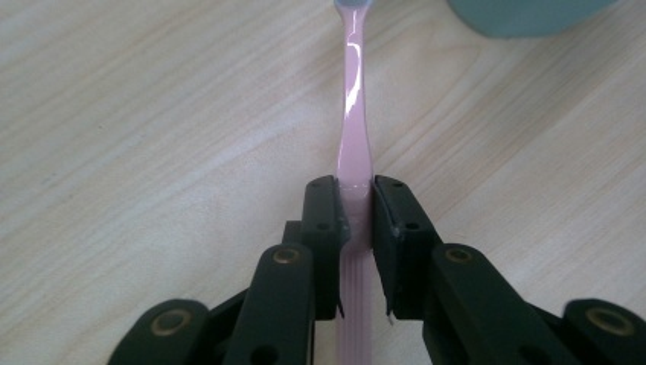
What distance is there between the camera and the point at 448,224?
14.1 centimetres

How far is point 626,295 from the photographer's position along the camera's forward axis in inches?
5.72

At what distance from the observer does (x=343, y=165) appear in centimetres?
9.2

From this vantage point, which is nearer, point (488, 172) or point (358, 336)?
point (358, 336)

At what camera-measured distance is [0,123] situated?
0.129 metres

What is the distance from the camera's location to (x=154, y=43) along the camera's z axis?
13.5 cm

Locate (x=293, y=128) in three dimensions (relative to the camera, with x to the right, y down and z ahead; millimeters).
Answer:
(-13, -23, 138)

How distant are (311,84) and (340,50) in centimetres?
2.0

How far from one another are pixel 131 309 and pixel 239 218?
0.179 ft

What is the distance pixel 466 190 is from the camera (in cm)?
14.2

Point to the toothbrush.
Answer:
[351, 137]

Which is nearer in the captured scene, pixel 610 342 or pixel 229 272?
pixel 610 342

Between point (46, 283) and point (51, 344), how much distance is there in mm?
23

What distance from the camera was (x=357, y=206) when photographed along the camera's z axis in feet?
0.313

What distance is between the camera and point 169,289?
13.0 centimetres

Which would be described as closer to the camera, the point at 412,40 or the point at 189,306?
the point at 189,306

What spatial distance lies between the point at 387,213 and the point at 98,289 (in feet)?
0.388

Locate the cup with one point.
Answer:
[524, 14]

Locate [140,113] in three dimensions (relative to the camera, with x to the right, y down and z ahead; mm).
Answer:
(-74, -28, 133)
